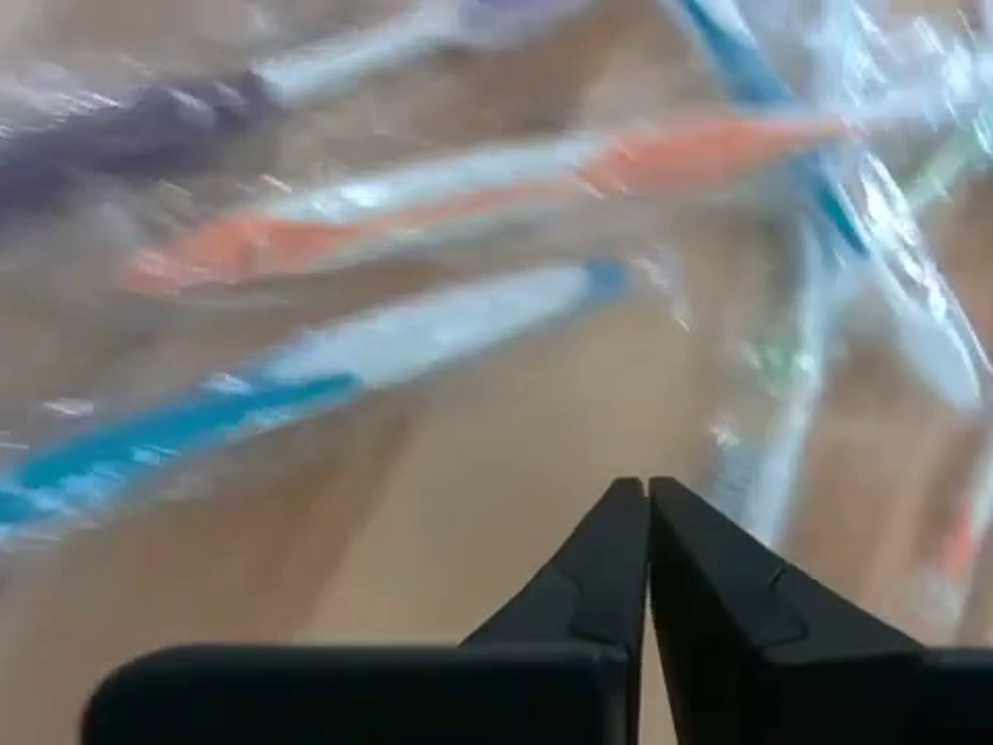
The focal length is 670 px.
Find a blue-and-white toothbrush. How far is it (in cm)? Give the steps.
Pixel: (394, 342)
Edges: (256, 360), (282, 426)
Span in the image = √((282 − 256)² + (426 − 360)²) = 71 px
Actual span ≈ 1.2 cm
Depth = focal length × actual span ÷ span in the image = 670 × 1.2 ÷ 71 = 11.3 cm
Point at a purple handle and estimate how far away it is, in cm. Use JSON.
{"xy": [118, 137], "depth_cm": 10.2}
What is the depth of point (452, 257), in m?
0.127
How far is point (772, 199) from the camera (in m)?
0.161
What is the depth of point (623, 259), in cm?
14.4
